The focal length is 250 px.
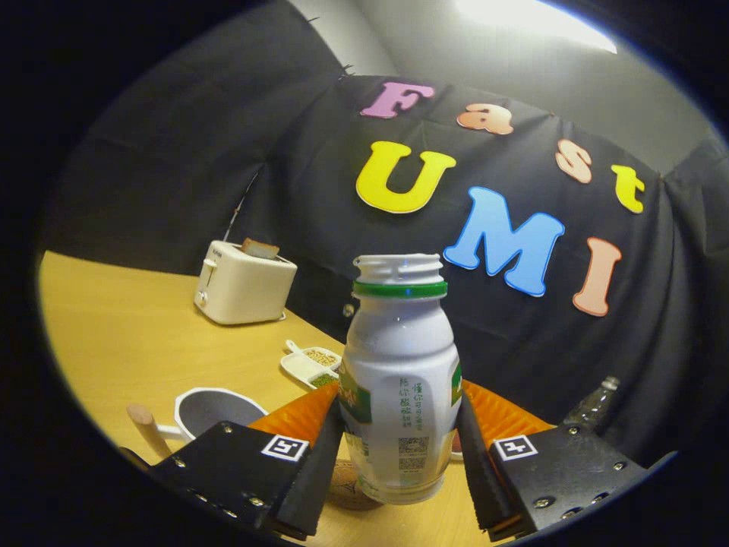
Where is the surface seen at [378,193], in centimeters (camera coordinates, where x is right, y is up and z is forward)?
(4.2, 32.7, 84.5)

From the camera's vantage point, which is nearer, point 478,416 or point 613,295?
point 478,416

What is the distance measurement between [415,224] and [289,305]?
1.844 ft

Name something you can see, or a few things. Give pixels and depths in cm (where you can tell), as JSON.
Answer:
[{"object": "wooden table", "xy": [125, 342]}, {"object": "orange ribbed mat", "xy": [512, 418], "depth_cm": 7.7}, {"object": "white juice bottle", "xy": [399, 357], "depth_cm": 9.0}, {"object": "cup", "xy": [216, 410], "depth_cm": 14.0}, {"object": "clear plastic bottle", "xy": [592, 406]}, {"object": "white toaster", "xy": [243, 285], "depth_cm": 46.9}]

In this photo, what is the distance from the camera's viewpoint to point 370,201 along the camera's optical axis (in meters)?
0.850

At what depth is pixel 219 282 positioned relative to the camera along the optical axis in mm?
432

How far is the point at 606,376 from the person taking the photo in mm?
462

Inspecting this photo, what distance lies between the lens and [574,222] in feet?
1.905

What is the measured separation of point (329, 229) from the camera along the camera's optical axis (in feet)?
2.926

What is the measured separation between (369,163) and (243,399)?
0.947 m

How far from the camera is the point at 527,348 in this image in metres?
0.602

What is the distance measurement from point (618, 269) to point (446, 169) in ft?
2.416

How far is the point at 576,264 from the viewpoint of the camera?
0.569 metres

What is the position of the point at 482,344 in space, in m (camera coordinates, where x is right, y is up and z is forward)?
(0.348, -0.245, 0.657)

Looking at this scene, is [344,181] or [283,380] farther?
[344,181]

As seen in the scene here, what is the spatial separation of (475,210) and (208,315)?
793 millimetres

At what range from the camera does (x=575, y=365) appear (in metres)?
0.527
